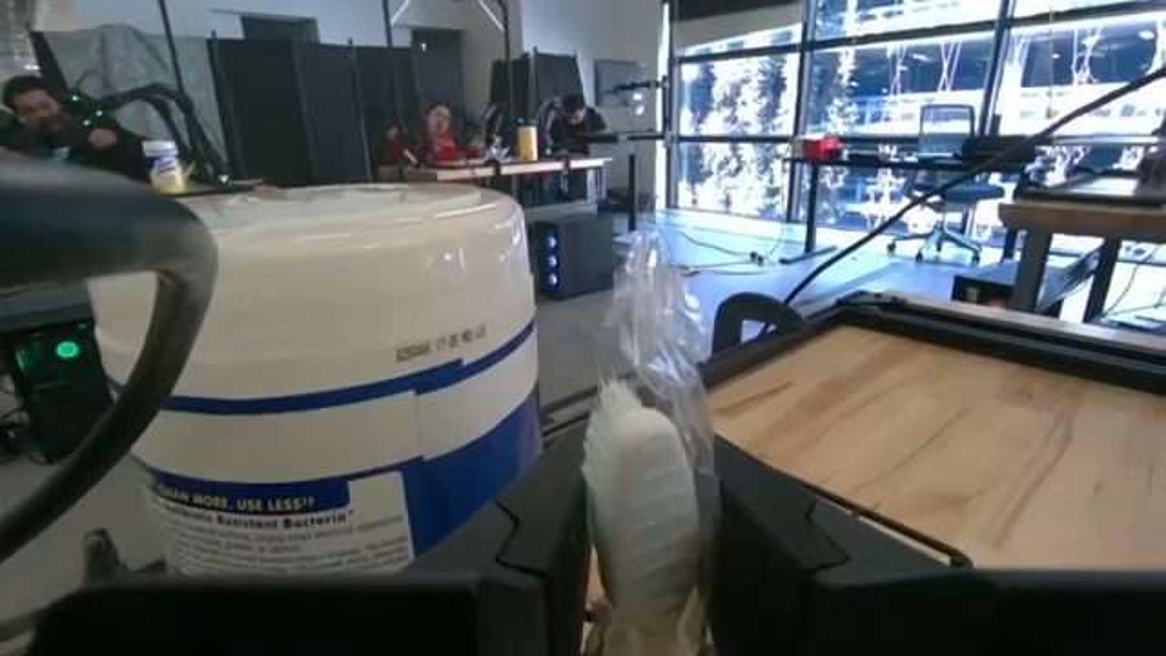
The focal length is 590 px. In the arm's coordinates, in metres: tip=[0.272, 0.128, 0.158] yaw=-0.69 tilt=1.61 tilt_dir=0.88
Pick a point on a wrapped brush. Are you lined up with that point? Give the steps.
Wrapped brush: pixel (642, 492)
Where the gripper would land if it went straight down: below the image
Offset right in the image: about -0.003 m
Offset up in the image: about -0.028 m (measured parallel to the ground, though from here the point appears above the landing spot)
Image right, in the arm's axes = (cos(yaw), sin(yaw)) = (cos(-0.69), sin(-0.69)) = (0.771, -0.637)
Image up, in the arm's axes = (-sin(yaw), cos(yaw)) = (0.637, 0.771)
Move = offset right * image right + offset up * image up = -0.003 * (0.771, -0.637) + (-0.028) * (0.637, 0.771) = (-0.020, -0.020) m
Goal = tip + move = (0.272, 0.128) + (-0.020, -0.020) = (0.252, 0.108) m
Length of the move = sqrt((-0.020)^2 + (-0.020)^2) = 0.028 m
Lined up (within 0.02 m)? 0.028 >= 0.02, so no
